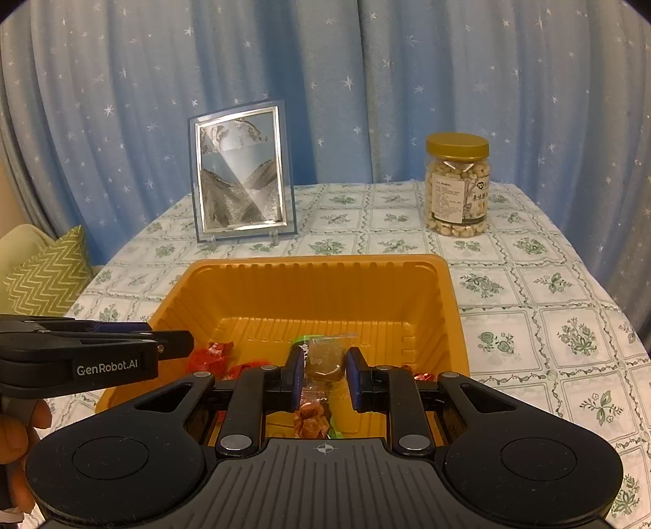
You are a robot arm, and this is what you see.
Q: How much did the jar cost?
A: Can't tell from the photo
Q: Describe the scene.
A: A black gripper reaches toward an orange tray holding a few small wrapped items on a table with a leafy patterned cloth. Behind the tray are a framed silvery picture and a clear jar with a gold lid. Blue curtains with small stars hang in the background, and a green cushion is at the left.
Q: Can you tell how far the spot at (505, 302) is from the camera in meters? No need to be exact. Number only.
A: 0.30
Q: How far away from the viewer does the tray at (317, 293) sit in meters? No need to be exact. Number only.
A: 0.31
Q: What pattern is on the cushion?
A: Zigzag chevron stripes
